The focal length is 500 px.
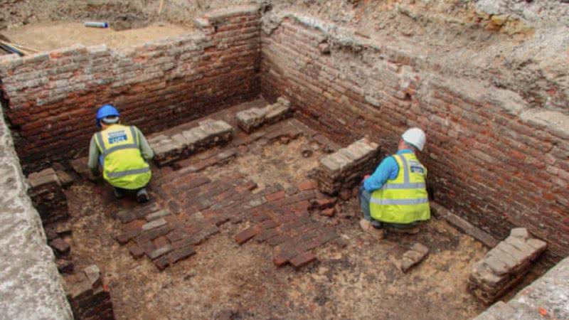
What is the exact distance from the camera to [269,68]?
7699 millimetres

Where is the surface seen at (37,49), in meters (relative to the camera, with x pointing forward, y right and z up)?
(7.27, -3.56, 1.59)

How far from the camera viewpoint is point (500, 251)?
15.7 ft

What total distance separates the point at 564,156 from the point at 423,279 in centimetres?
173

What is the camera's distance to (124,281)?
4910 millimetres

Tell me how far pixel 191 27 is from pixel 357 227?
4.40 m

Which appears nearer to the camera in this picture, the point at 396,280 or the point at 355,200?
the point at 396,280

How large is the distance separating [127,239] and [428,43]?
155 inches

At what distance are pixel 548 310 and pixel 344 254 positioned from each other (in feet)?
7.91

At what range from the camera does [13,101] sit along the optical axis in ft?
19.2

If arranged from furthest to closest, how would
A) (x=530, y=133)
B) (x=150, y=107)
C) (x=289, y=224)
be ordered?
(x=150, y=107)
(x=289, y=224)
(x=530, y=133)

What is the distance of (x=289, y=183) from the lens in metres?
6.29

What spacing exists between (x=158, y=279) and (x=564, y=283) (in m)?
3.49

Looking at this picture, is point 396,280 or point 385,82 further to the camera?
point 385,82

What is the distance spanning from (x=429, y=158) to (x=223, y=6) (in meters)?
4.05

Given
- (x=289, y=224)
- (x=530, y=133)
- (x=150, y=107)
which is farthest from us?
(x=150, y=107)

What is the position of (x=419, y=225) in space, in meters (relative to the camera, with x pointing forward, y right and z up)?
(5.62, 1.51, -0.73)

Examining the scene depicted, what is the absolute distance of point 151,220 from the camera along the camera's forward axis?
5613 millimetres

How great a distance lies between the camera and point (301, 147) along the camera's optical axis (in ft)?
22.9

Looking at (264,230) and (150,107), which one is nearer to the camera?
(264,230)

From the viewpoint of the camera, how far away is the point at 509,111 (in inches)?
190

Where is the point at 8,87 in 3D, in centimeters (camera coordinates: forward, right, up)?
(577, -316, 83)

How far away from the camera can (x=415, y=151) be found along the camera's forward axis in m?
5.69
